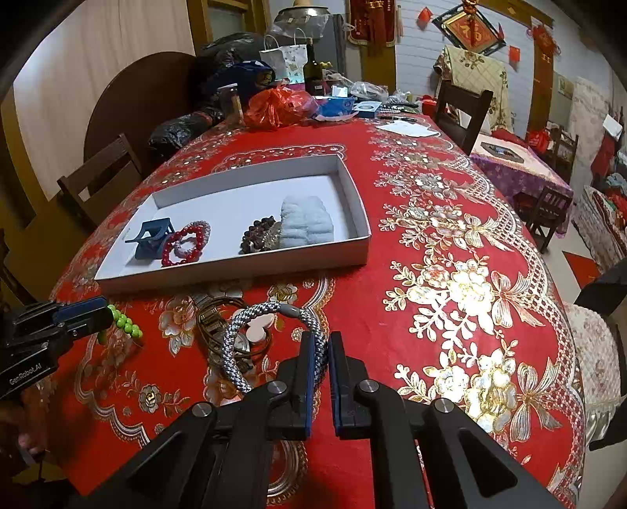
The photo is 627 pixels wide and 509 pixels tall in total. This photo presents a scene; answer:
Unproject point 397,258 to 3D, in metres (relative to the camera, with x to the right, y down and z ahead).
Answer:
(0.082, -0.019, 0.229)

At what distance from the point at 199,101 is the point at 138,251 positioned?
1382mm

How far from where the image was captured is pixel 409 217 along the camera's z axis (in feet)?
0.89

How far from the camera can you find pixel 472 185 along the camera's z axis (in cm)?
32.2

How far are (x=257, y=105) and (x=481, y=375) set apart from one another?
0.84m

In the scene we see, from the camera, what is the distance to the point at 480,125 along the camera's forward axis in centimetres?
44.7

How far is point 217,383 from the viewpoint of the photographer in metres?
0.16

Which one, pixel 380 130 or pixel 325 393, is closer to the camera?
pixel 325 393

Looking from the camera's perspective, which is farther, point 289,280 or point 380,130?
point 380,130

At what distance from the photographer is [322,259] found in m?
0.22

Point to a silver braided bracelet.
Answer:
(239,337)

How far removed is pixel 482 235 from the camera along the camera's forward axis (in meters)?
0.24

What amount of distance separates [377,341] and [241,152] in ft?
1.73

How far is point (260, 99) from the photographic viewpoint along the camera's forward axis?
59.7cm

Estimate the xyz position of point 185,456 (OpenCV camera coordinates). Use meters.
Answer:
(-0.035, 0.049, 0.045)

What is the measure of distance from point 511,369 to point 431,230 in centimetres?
17.5

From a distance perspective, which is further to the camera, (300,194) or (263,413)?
(300,194)

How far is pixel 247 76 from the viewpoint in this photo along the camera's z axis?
2.064ft
